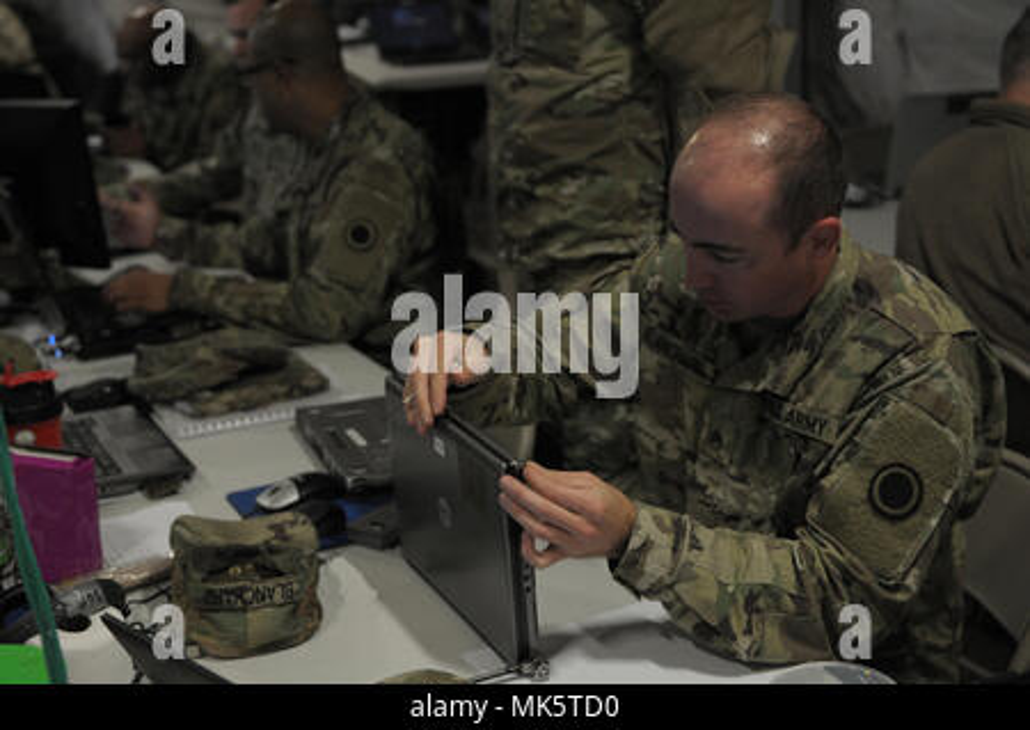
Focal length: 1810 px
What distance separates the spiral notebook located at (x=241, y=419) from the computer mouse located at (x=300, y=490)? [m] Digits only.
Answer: 0.31
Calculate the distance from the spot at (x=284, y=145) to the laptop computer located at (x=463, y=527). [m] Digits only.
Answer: 1.38
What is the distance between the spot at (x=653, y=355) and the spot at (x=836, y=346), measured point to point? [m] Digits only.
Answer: 0.27
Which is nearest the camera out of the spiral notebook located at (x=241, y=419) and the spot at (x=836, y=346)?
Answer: spot at (x=836, y=346)
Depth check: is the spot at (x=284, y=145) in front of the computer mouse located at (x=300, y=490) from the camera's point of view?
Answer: No.
